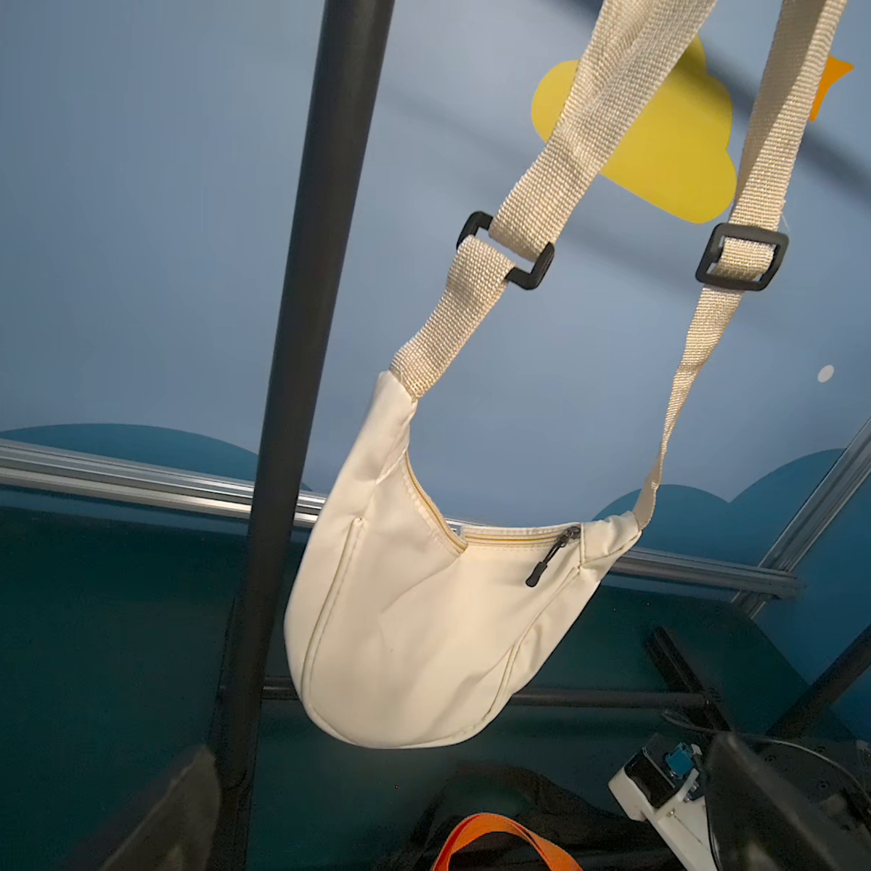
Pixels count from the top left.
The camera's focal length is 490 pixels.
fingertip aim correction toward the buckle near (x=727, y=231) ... Right: 119 mm, then up: 79 mm.
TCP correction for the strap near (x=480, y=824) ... Right: 16 mm, then down: 309 mm.
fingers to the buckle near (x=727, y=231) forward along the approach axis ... 175 mm.
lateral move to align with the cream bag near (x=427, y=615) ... Left: 20 mm.
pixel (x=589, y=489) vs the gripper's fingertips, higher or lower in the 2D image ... Higher.
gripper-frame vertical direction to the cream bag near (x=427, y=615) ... Down.
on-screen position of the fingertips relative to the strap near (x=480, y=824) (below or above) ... Above.
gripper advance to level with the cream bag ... 167 mm.
